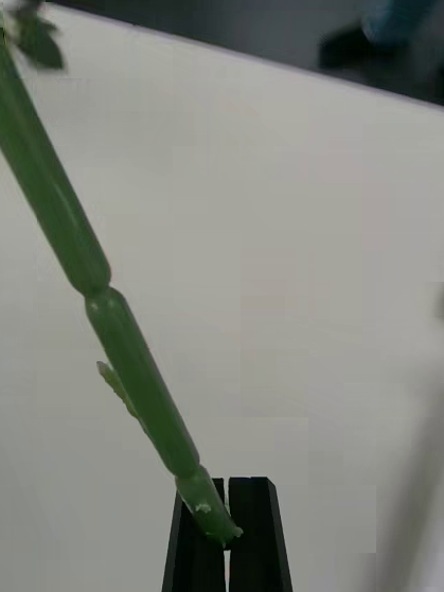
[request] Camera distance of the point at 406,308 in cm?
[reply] 39.4 centimeters
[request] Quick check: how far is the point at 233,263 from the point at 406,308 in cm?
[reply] 17.2 centimeters
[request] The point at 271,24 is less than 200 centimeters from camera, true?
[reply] Yes
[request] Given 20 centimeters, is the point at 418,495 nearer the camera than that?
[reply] No
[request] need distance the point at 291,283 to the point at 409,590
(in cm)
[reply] 27.6 centimeters
